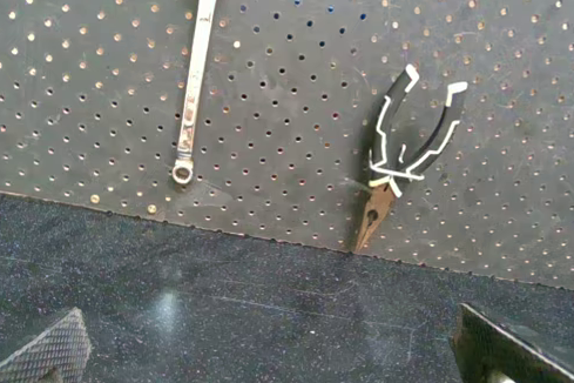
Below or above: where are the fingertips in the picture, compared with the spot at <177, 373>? In the picture, the fingertips are above the spot at <177, 373>.
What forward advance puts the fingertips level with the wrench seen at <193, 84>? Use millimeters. Around 230 mm forward.
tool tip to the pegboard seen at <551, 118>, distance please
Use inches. About 13.6 in from the pegboard seen at <551, 118>.
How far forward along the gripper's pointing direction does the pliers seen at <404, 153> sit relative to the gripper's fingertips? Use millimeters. Around 247 mm to go.
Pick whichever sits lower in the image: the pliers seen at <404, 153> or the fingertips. The fingertips are lower in the image.
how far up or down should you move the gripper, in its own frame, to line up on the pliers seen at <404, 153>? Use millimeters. Shift 46 mm down.
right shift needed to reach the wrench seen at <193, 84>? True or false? False
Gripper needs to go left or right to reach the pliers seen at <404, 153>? Right, as far as I can tell.
